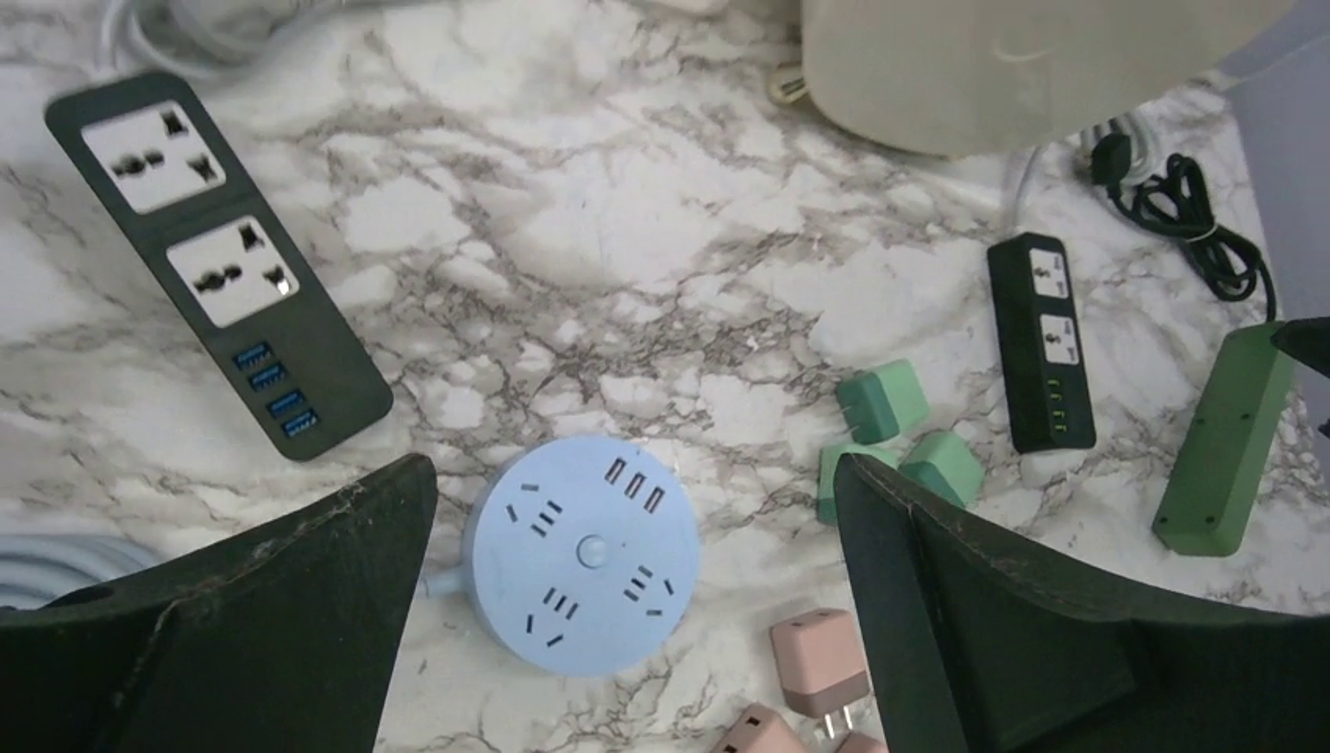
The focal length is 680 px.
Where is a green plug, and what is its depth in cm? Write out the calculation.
Location: (879, 396)
Opposite edges: (846, 417), (920, 388)
Apparent size = sqrt((920 - 846)^2 + (417 - 388)^2) = 79 px
Actual size ≈ 4.9 cm
Depth = focal length * actual size / apparent size = 680 * 4.9 / 79 = 42.2 cm
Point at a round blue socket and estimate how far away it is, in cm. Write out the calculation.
Location: (579, 545)
Opposite edges: (514, 652), (653, 456)
Apparent size = sqrt((653 - 514)^2 + (652 - 456)^2) = 240 px
Actual size ≈ 10.7 cm
Depth = focal length * actual size / apparent size = 680 * 10.7 / 240 = 30.3 cm
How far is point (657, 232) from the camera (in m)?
0.392
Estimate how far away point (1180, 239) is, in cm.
62.1
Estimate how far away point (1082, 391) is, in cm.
47.7
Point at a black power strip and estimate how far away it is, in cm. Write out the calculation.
Location: (130, 126)
Opposite edges: (104, 86), (350, 435)
Apparent size = sqrt((350 - 104)^2 + (435 - 86)^2) = 427 px
Actual size ≈ 15.7 cm
Depth = focal length * actual size / apparent size = 680 * 15.7 / 427 = 25.0 cm
